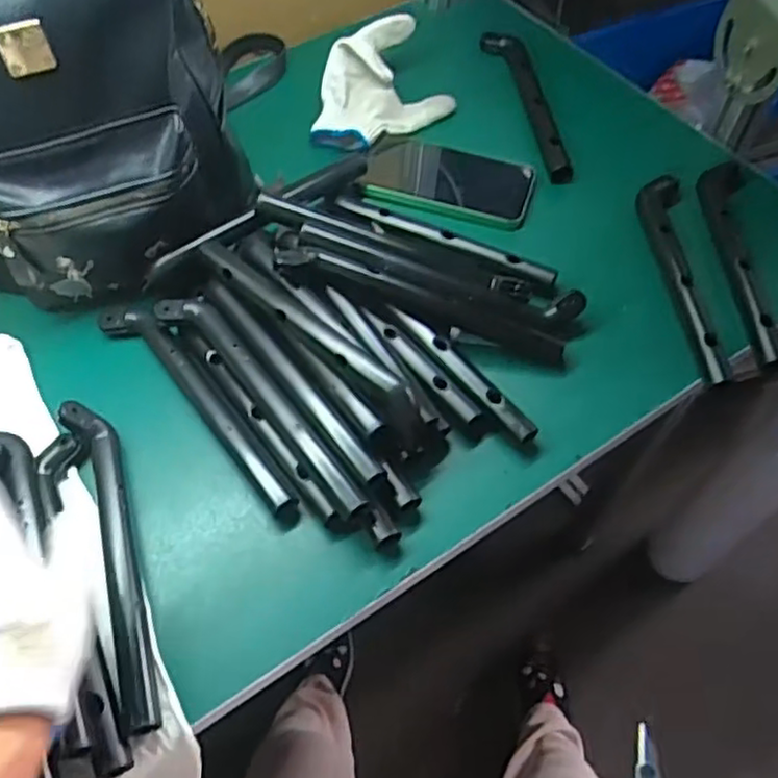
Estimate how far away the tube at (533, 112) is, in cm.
76.7
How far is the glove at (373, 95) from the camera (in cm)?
73.7
